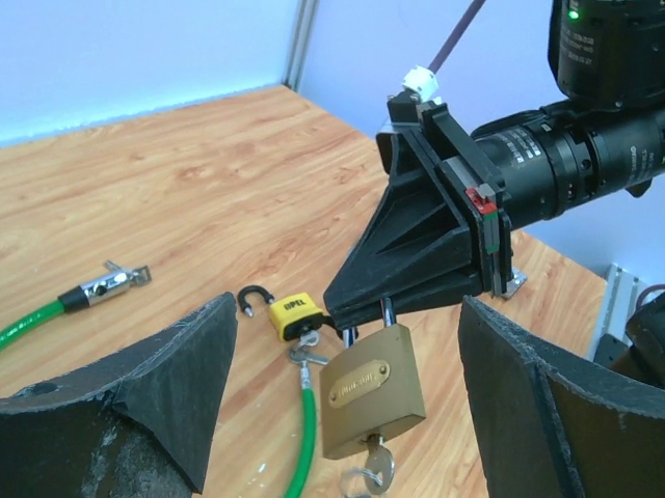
(1) how far is the yellow padlock @ (293,314) away from the gripper tips
Solution: 12.0 in.
(2) How far are the tips of the gripper jaws from the brass padlock @ (371,388)?
Solution: 2.4 in.
